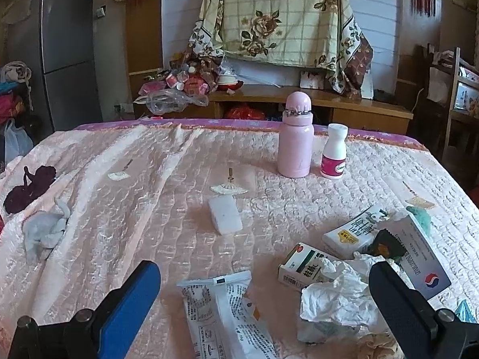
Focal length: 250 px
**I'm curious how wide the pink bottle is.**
67 mm, roughly.

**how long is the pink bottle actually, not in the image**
It comes to about 172 mm.

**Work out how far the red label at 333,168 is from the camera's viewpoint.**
The camera is 484 mm from the red label at 333,168.

